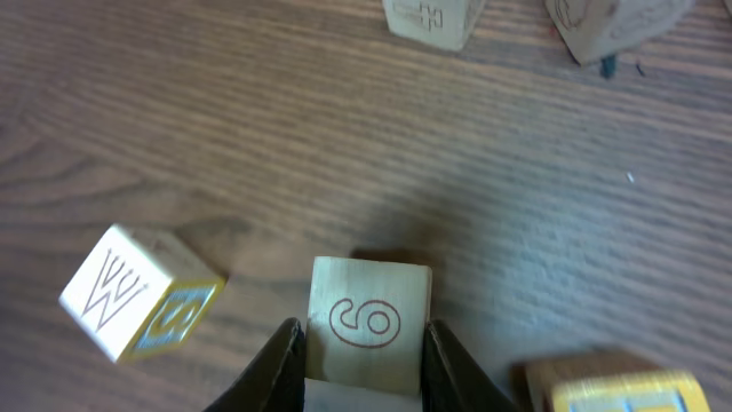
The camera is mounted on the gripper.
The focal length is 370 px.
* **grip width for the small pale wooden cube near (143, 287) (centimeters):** 4.2
